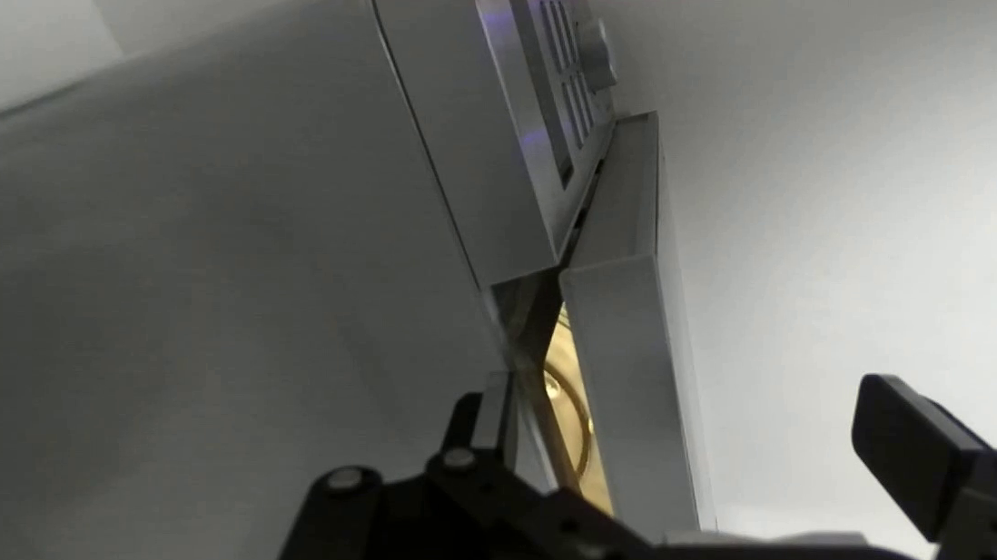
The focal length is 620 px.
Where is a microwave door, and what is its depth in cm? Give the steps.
Pixel: (628, 383)
Endpoints: (573, 334), (667, 325)
Apparent size = sqrt((667 - 573)**2 + (334 - 325)**2) = 94 px
Physical size ~ 2.6 cm
Depth = focal length * physical size / apparent size = 620 * 2.6 / 94 = 17.1 cm
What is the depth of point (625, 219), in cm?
19.6
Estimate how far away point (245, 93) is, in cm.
15.2
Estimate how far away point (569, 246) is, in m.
0.198
